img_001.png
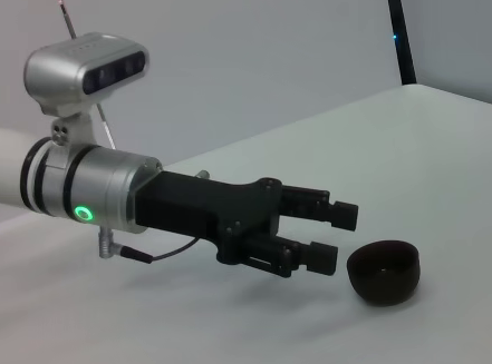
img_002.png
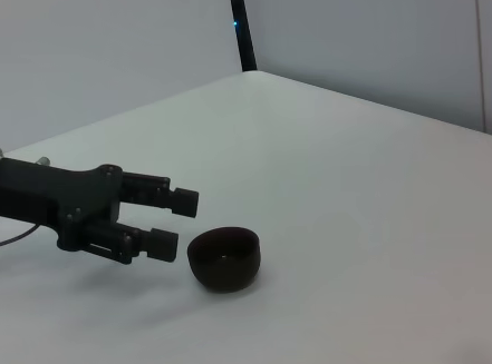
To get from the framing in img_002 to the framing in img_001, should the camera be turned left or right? left
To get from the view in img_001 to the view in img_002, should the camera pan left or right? right
